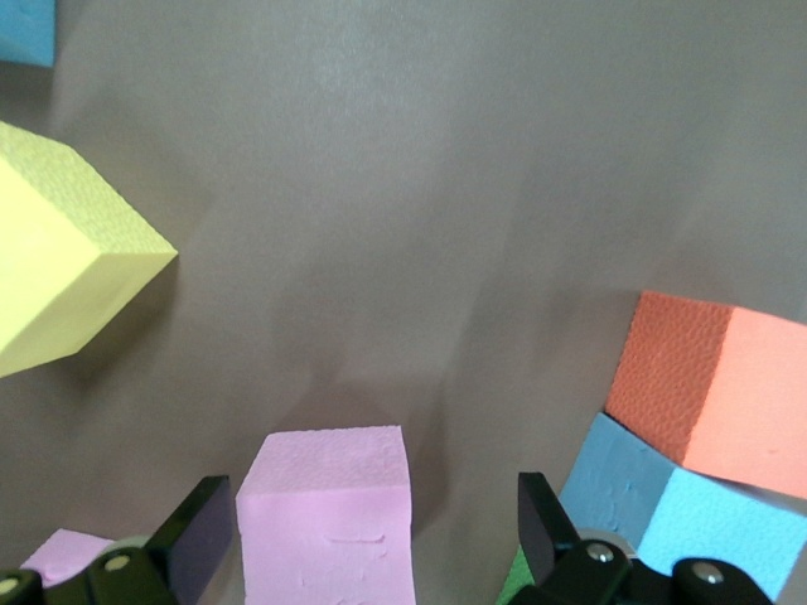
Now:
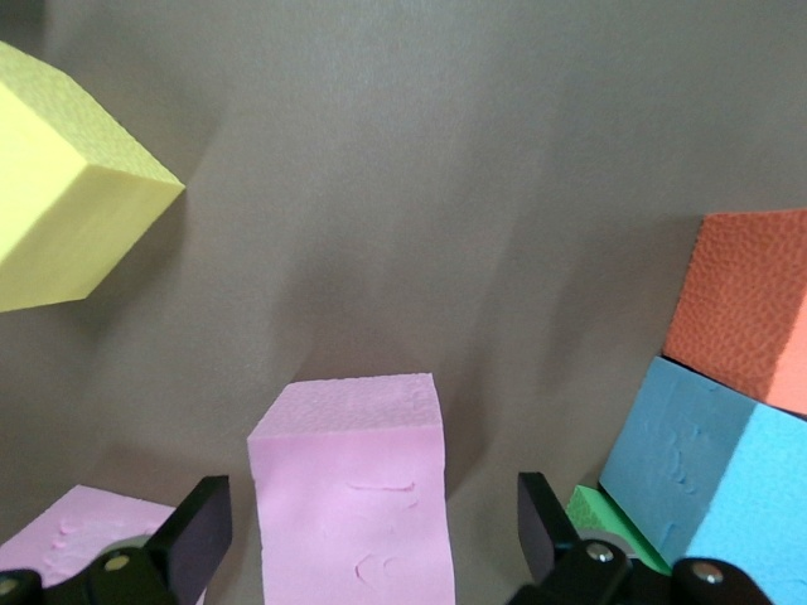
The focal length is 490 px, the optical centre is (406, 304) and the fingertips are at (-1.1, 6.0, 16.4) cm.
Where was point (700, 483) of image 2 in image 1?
[629, 533]
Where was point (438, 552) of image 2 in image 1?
[403, 598]
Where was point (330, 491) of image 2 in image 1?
[309, 543]
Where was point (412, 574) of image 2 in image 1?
out of view
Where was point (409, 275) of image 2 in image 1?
[382, 337]
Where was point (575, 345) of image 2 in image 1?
[529, 402]
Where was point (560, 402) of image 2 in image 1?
[515, 452]
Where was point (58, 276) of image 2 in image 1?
[58, 340]
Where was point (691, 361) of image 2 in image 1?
[627, 421]
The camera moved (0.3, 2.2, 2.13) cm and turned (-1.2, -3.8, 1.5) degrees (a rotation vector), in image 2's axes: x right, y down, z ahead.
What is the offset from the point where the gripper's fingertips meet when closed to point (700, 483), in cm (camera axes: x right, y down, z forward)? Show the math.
Match in image 1: (629, 533)
Lens distortion: small
With the camera's turn undone = (629, 533) rotated by (1.2, 3.8, -1.5) degrees = (673, 522)
Shift in y = 522 - 483 = 39 px
Pixels from centre = 522 - 304 = 218 px
Depth = (focal length * move down - pixels from centre * move ahead) / shift = (490 * 2.2 - 218 * 2.13) / 39 = (1078 - 464.34) / 39 = 613.66 / 39 = 15.7 cm
Right of the camera ≈ 9.5 cm
Down from the camera ≈ 5.9 cm
From the fingertips = (right, down, depth) - fingertips = (9.5, 5.9, 15.7) - (-1.1, 6.0, 16.4) = (10.6, -0.1, -0.7) cm
Between the fingers? no
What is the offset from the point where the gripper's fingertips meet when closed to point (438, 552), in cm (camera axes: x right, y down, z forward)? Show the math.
Match in image 1: (403, 598)
Lens distortion: small, but the parallax is too slight for a reliable depth
Depth by eye ≈ 14.4 cm
Right of the camera = (x - centre x) * depth / focal length = (438 - 406) * 14.4 / 490 = 0.9 cm
Down from the camera = (y - centre y) * depth / focal length = (552 - 304) * 14.4 / 490 = 7.3 cm
From the fingertips = (right, down, depth) - fingertips = (0.9, 7.3, 14.4) - (-1.1, 6.0, 16.4) = (2.0, 1.3, -2.0) cm
Between the fingers? maybe
